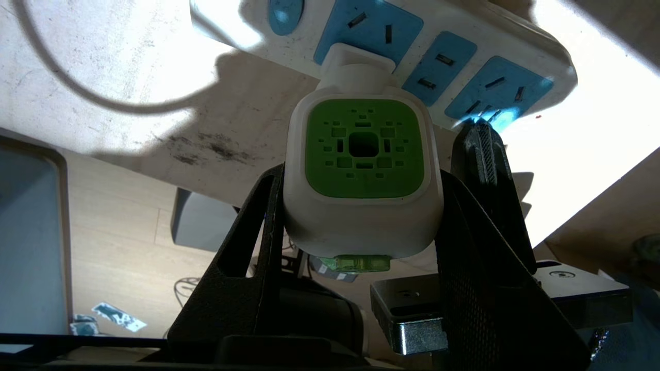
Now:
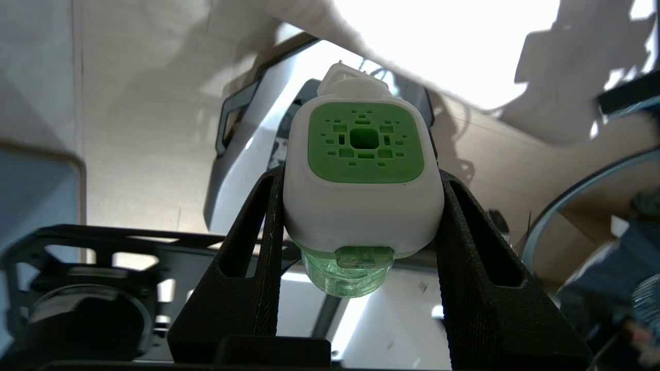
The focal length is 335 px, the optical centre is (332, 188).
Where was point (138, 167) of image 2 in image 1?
[116, 167]
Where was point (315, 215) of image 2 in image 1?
moved
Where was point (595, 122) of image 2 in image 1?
hidden
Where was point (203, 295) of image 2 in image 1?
on the gripper
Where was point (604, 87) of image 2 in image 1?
hidden
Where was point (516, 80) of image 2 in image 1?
hidden
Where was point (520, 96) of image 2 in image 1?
hidden
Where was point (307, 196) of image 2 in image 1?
moved
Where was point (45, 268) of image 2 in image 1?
out of view
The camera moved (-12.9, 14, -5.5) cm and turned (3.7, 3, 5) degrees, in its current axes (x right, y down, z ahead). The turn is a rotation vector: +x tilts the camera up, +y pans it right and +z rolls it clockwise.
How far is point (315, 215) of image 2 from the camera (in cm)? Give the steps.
Match in image 1: it moved, so can't triangulate
Estimated depth: about 8.3 cm
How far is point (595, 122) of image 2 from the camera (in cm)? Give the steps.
Match in image 1: hidden, so can't triangulate
Estimated depth: about 34.1 cm
